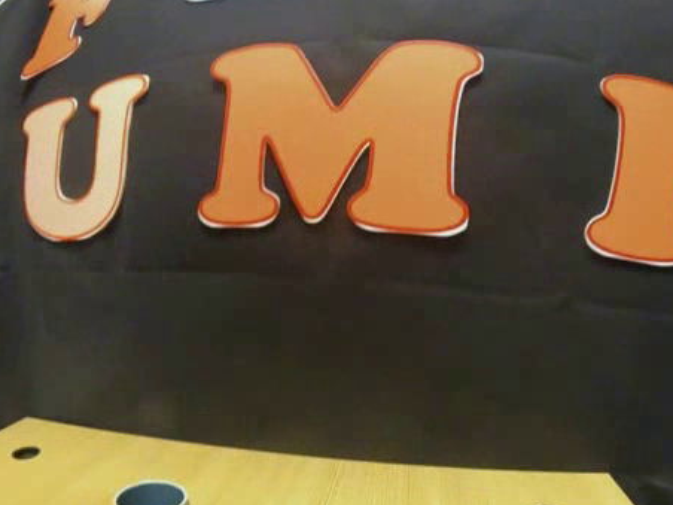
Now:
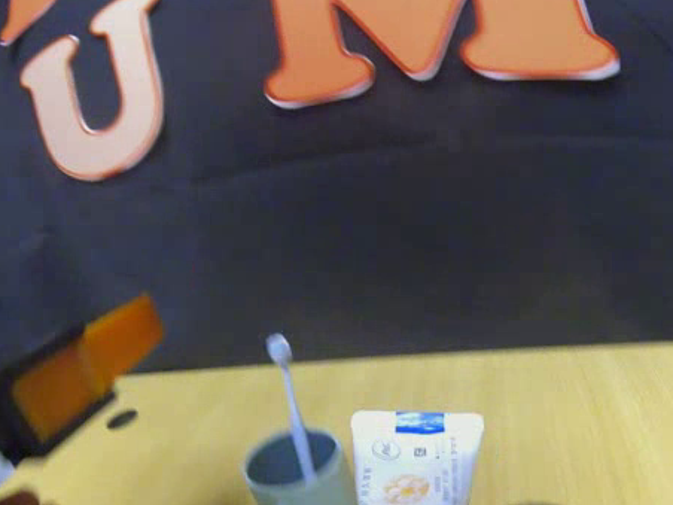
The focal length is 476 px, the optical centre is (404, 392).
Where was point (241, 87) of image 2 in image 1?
[182, 198]
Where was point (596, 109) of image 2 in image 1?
[443, 261]
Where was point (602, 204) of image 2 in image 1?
[437, 342]
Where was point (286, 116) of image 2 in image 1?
[209, 233]
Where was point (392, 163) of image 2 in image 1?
[279, 288]
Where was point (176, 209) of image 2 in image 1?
[110, 289]
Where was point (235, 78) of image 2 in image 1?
[180, 188]
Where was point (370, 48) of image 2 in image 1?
[281, 188]
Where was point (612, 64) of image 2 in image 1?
[462, 225]
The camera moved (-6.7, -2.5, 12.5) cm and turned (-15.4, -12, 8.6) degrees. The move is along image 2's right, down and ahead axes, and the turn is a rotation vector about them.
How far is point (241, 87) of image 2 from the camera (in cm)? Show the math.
In image 1: (182, 198)
Lens distortion: too large to triangulate
Depth by eye ≈ 41.2 cm
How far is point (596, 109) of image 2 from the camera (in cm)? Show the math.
In image 1: (443, 261)
Lens distortion: too large to triangulate
Depth by eye ≈ 37.5 cm
